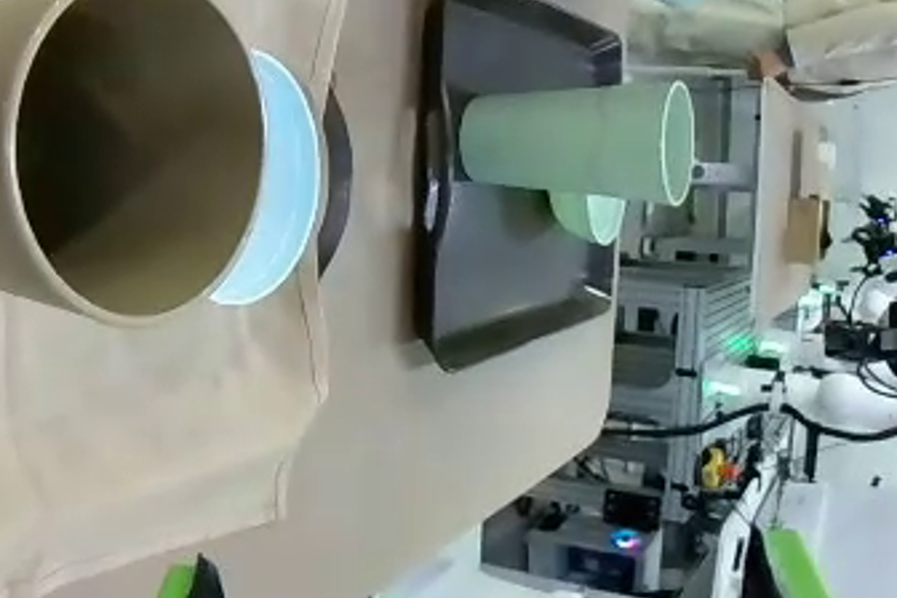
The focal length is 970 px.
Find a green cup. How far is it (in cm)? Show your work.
Location: (615, 142)
Opposite edges: (576, 92), (576, 190)
Apparent span = 190 - 92 = 98 px
Actual span ~ 6.9 cm
Depth = focal length * actual span / apparent span = 970 * 6.9 / 98 = 68.3 cm
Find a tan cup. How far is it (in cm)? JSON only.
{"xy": [52, 145], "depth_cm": 29.8}
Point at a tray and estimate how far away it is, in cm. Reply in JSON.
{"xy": [508, 278], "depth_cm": 81.2}
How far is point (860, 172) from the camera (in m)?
4.583
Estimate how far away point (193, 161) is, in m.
0.269
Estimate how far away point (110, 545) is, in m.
0.436
